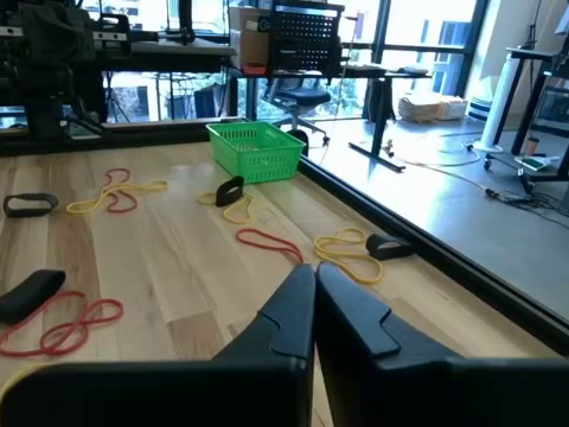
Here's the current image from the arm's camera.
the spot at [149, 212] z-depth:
47 cm.
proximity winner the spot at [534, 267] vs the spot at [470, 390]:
The spot at [470, 390].
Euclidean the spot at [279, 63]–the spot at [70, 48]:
206 cm.
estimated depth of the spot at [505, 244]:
226 cm.
